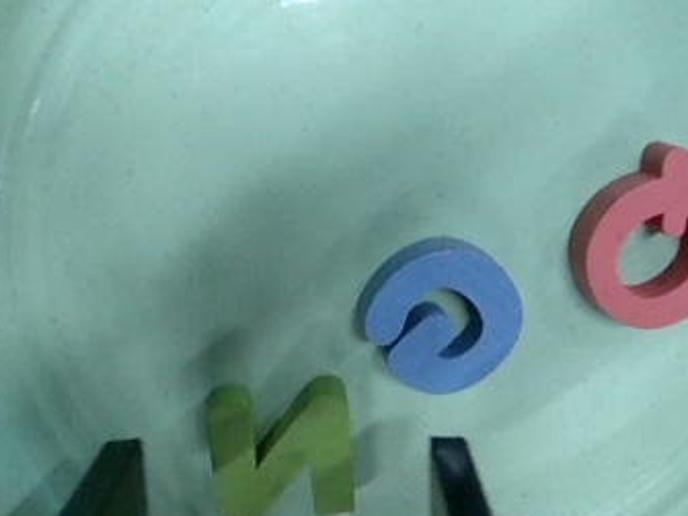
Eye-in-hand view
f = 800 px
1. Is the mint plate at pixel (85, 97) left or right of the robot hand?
left
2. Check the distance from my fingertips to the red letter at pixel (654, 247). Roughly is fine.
9 cm
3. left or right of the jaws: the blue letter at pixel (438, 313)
right
